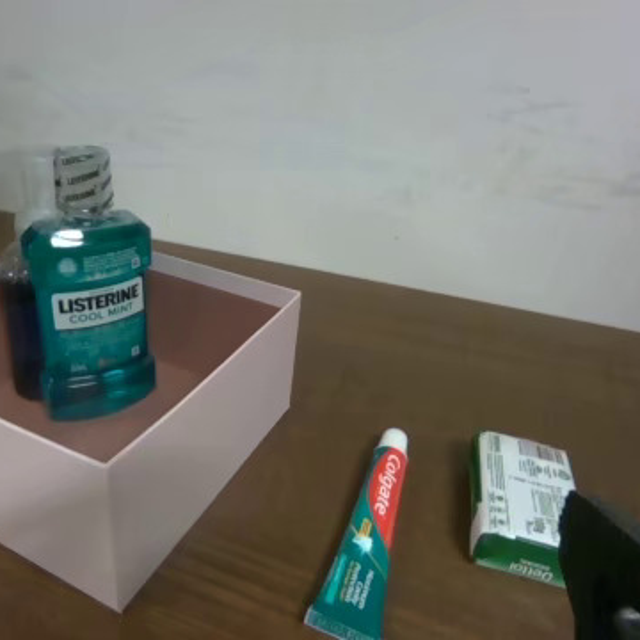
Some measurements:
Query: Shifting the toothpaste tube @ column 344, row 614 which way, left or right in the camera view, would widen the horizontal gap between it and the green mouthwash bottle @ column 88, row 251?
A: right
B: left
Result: A
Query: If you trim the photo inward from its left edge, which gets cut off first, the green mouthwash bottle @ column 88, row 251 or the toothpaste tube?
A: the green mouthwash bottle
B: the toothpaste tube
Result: A
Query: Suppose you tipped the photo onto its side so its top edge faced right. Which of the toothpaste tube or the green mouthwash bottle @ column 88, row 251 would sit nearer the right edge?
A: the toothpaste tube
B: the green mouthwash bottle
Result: B
